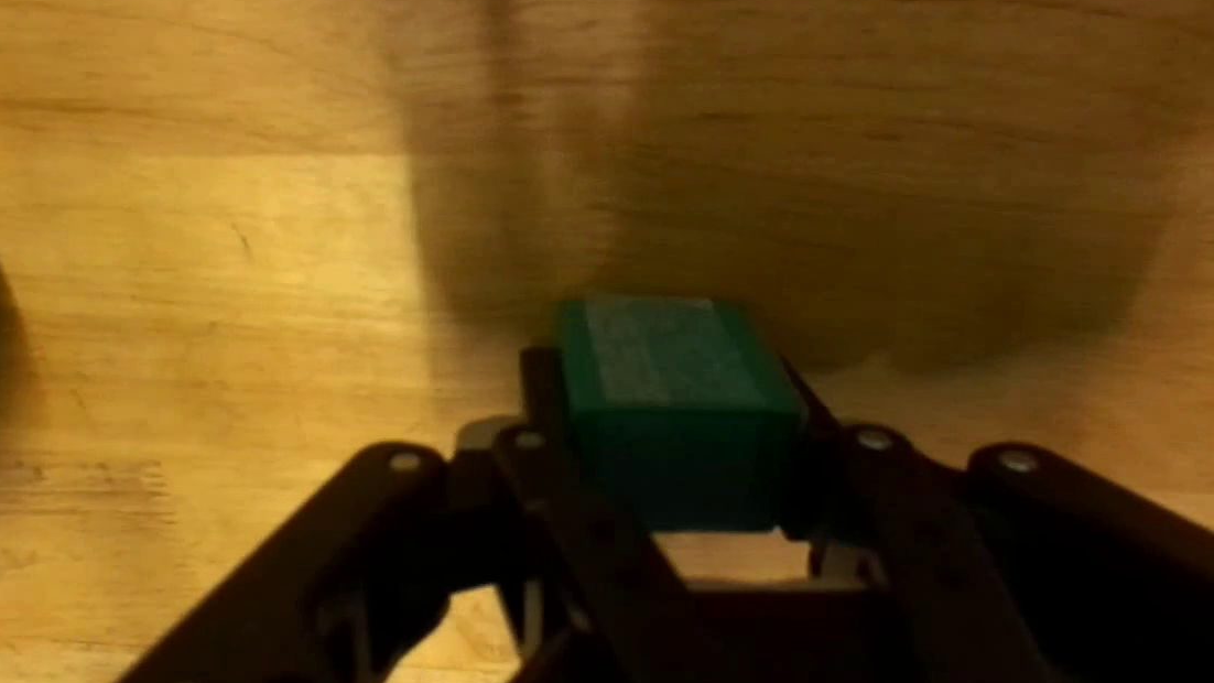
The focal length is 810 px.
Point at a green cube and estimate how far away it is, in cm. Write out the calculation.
Pixel: (687, 413)
Opposite edges: (568, 413), (804, 413)
Size in the image = 804 - 568 = 236 px
True size ≈ 4.0 cm
Depth = focal length * true size / size in the image = 810 * 4.0 / 236 = 13.7 cm
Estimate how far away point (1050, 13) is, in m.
0.145
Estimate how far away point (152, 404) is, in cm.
20.5
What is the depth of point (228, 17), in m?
0.159
